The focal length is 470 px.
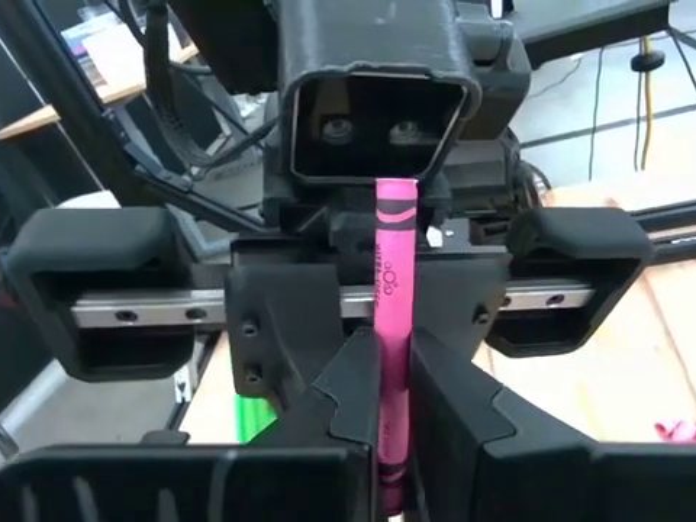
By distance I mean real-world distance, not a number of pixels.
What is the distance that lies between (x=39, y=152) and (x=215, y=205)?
1983 mm

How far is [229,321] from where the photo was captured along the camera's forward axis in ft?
0.435

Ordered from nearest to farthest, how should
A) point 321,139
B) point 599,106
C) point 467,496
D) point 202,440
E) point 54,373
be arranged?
1. point 467,496
2. point 321,139
3. point 202,440
4. point 54,373
5. point 599,106

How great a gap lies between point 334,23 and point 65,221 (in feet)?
0.290

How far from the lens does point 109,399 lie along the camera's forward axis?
187.5 centimetres

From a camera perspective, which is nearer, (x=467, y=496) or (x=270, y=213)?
(x=467, y=496)

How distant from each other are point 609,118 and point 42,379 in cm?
299.0

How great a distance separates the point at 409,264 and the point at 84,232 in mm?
89

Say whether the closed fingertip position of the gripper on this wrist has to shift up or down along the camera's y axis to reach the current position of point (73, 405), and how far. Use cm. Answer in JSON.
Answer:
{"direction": "down", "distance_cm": 57.3}

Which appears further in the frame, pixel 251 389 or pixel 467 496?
pixel 251 389

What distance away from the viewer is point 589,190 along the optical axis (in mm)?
614

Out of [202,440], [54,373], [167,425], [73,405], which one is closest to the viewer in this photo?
[202,440]

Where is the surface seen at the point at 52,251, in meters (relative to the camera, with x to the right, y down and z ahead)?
(-0.075, -0.002, 0.120)

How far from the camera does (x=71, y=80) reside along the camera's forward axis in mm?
442

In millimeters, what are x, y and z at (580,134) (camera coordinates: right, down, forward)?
(1189, -648, 2387)

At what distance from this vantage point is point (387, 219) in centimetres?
9.4

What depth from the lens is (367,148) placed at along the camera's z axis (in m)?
0.135

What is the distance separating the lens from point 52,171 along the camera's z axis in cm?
209.2

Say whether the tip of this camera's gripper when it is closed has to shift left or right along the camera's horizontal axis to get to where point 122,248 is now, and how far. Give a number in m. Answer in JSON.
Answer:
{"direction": "left", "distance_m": 0.070}

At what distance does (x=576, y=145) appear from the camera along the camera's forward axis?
2.324 m

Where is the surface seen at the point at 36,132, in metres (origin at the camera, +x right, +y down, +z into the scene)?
(-1.354, -0.559, 2.043)

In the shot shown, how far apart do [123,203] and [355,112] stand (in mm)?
462

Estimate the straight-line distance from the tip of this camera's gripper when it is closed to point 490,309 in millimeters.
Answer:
46

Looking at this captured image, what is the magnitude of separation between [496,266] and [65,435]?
209.3 centimetres

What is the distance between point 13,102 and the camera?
2058mm

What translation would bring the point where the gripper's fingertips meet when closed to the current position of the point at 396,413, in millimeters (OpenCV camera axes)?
(-1, 12, -11)

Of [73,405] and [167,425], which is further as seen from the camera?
[73,405]
